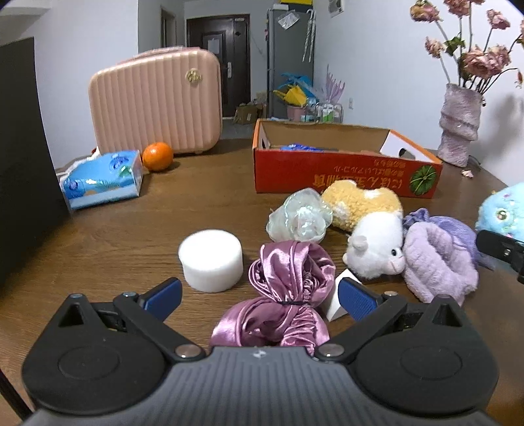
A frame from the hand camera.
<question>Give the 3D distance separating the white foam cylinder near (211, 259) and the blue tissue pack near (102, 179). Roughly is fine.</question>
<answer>Around 27 cm.</answer>
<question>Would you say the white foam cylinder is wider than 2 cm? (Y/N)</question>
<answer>Y</answer>
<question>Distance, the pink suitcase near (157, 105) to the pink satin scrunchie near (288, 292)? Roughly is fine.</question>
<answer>About 47 cm.</answer>
